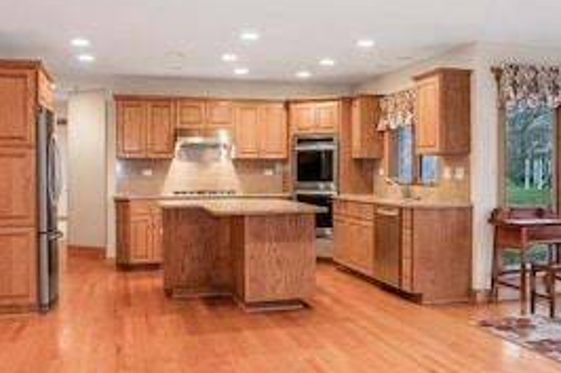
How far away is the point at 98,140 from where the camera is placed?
389 inches

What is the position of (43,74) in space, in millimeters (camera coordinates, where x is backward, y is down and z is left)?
(-5975, -1019, 2126)

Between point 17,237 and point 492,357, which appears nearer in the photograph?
point 492,357

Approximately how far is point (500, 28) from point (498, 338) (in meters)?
2.66

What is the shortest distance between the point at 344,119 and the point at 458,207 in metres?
2.81

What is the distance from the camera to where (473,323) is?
17.0ft

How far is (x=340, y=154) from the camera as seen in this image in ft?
28.0

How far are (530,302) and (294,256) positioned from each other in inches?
85.9

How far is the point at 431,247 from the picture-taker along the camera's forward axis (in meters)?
6.02

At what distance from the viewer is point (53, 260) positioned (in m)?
6.22

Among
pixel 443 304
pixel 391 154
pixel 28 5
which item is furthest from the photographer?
pixel 391 154

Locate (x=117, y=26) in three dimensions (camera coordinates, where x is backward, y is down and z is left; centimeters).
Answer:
(-563, -139, 139)

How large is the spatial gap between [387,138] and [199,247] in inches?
113

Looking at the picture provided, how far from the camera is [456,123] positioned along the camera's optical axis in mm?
6087

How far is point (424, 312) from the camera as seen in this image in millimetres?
5598

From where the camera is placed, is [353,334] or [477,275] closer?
[353,334]

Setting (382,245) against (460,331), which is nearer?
(460,331)

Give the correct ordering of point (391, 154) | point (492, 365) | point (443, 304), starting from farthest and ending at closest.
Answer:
point (391, 154) → point (443, 304) → point (492, 365)

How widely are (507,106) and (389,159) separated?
7.06 feet

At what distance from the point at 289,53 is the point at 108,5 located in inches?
92.2

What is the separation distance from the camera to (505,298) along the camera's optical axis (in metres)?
6.15

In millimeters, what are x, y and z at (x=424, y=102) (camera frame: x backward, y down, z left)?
(-6410, -864, -1492)

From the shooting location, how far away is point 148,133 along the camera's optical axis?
333 inches
